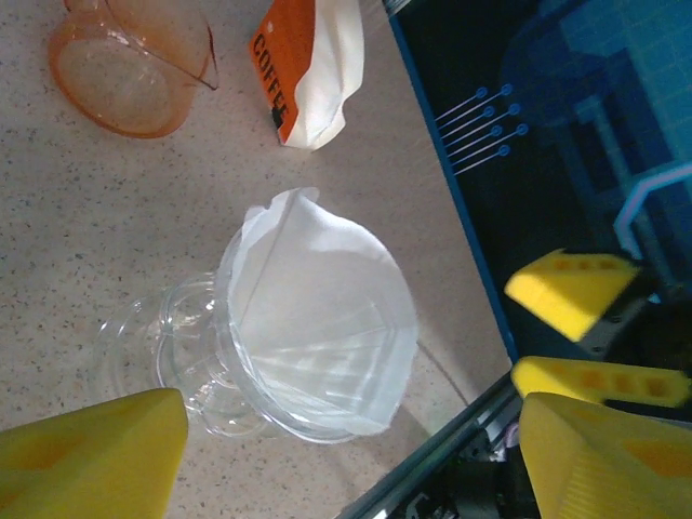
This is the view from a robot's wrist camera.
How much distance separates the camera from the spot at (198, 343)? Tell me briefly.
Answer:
Estimated at 32.3 cm.
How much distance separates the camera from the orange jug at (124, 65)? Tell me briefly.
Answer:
Estimated at 35.2 cm.
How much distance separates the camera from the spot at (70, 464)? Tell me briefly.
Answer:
Estimated at 6.0 cm.
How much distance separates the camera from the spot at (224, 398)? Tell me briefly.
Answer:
Estimated at 32.4 cm.
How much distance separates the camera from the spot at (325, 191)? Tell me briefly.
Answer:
Estimated at 48.8 cm.
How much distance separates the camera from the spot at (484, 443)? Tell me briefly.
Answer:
Estimated at 53.9 cm.
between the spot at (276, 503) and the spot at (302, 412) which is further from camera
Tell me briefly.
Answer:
The spot at (276, 503), by depth.
